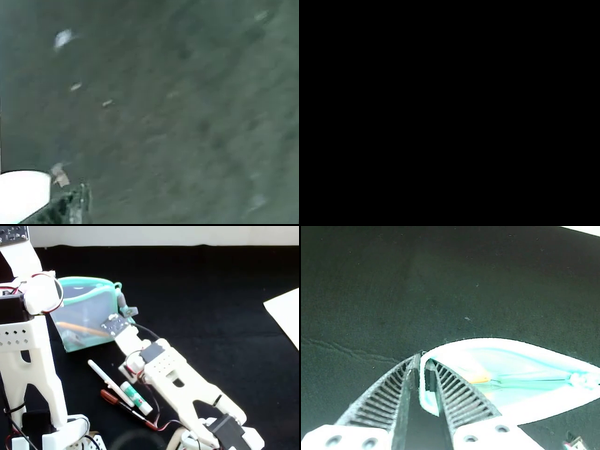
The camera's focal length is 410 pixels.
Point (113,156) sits 19.3 cm from the camera.
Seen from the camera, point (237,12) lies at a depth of 19.6 cm.
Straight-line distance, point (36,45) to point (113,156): 6.2 cm.
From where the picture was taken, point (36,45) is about 18.4 cm away.
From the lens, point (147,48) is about 19.2 cm away.
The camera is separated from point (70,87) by 18.8 cm.
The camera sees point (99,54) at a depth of 18.9 cm.
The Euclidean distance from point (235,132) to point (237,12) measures 5.4 cm.
